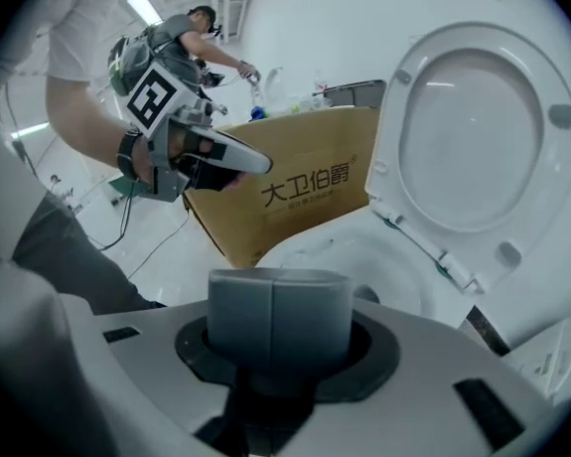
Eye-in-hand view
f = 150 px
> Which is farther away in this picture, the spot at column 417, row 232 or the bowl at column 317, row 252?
bowl at column 317, row 252
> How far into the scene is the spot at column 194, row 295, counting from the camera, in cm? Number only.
71.4
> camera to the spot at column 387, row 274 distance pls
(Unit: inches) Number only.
13.2
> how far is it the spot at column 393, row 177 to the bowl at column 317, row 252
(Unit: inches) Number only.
10.2
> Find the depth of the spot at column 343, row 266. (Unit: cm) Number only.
40.1
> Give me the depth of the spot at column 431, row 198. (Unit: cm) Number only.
21.0
